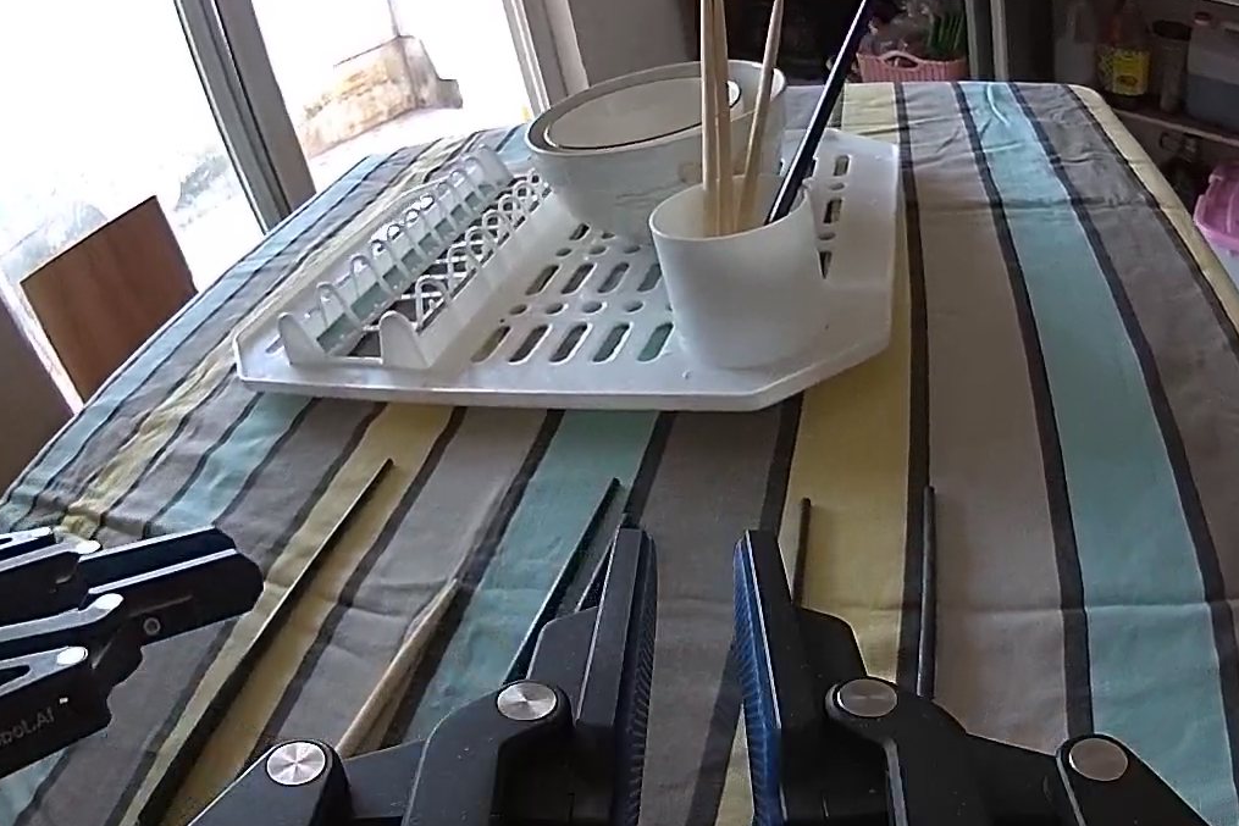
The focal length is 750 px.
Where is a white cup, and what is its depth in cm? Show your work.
Location: (744, 293)
Edges: (666, 283), (821, 266)
Apparent span = sqrt((821 - 666)**2 + (283 - 266)**2) = 156 px
True span ~ 6.4 cm
Depth = focal length * true span / apparent span = 750 * 6.4 / 156 = 30.8 cm
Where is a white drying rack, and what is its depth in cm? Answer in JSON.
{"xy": [465, 293], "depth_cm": 40.3}
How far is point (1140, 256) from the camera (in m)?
0.348
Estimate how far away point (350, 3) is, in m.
2.681
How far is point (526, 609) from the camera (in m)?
0.248
